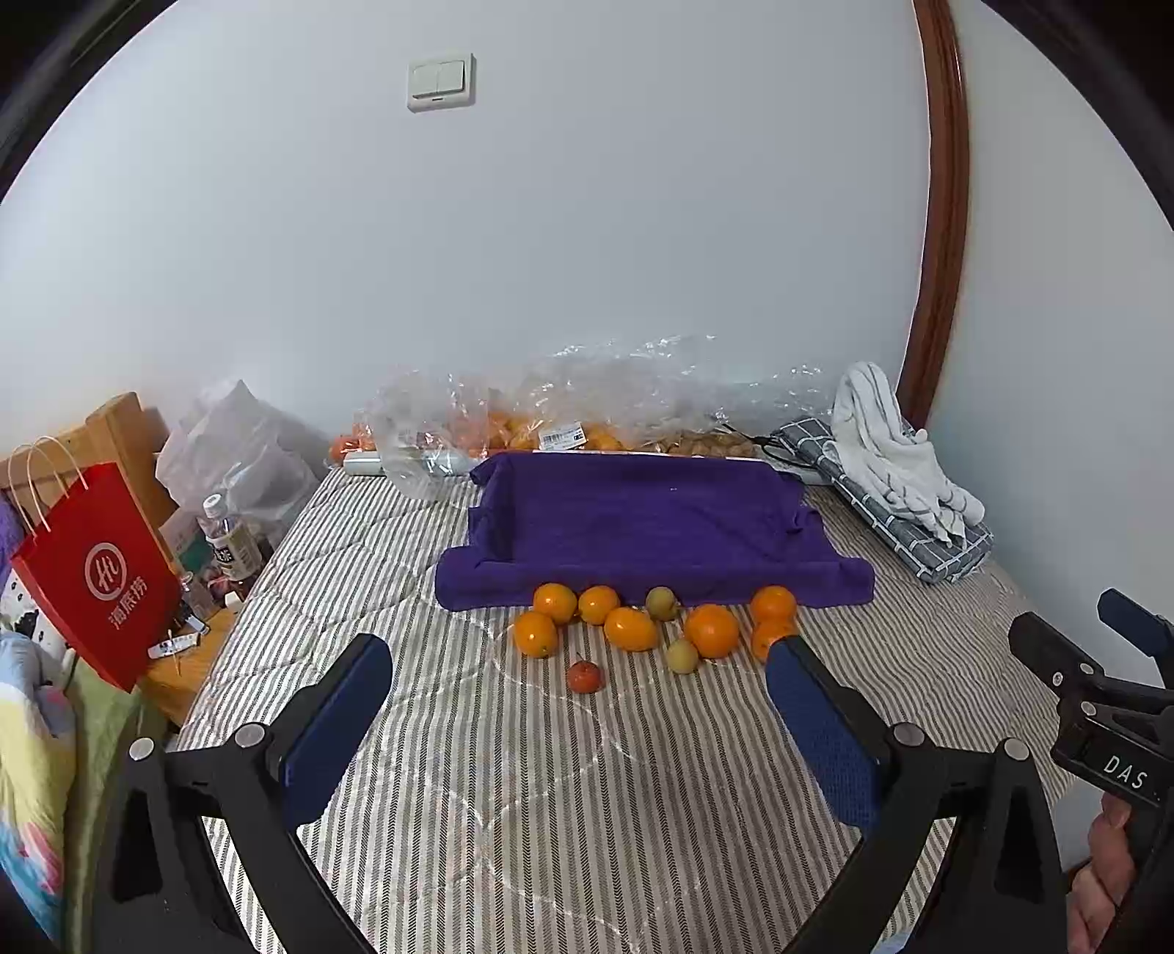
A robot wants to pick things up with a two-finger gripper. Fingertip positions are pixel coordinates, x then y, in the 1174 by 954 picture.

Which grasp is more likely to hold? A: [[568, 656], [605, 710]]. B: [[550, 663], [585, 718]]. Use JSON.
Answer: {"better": "A", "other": "slips"}

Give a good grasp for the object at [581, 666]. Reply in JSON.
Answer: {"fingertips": [[552, 680], [616, 685]]}

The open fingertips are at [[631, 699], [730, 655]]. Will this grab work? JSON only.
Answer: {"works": false, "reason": "finger_hits_object"}

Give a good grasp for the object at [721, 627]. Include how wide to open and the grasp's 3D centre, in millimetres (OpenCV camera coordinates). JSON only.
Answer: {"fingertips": [[677, 622], [716, 673]], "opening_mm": 58, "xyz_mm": [87, 105, 326]}

